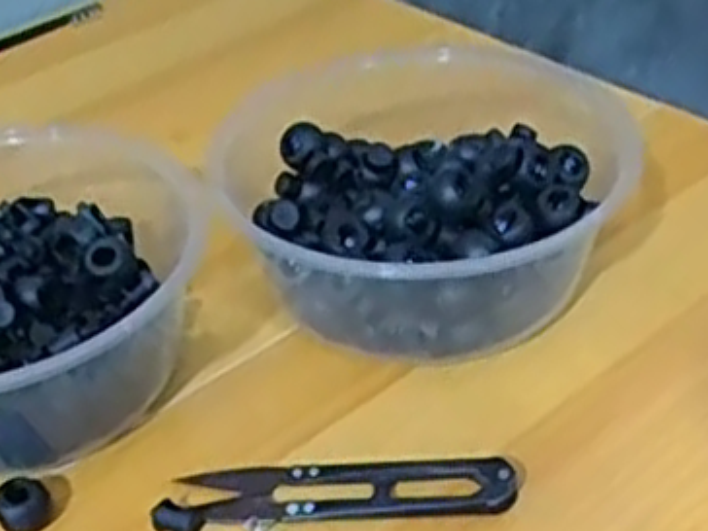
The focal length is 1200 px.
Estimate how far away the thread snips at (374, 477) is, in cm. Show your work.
Edges: (186, 507), (519, 492)
Physical span: about 9.9 cm
Apparent span = sqrt((519 - 186)^2 + (507 - 492)^2) = 333 px
Depth = focal length * physical span / apparent span = 1200 * 9.9 / 333 = 35.7 cm
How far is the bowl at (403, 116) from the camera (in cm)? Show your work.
Edges: (209, 174), (642, 174)
Physical span: about 15.1 cm
Apparent span = 642 - 209 = 433 px
Depth = focal length * physical span / apparent span = 1200 * 15.1 / 433 = 41.8 cm
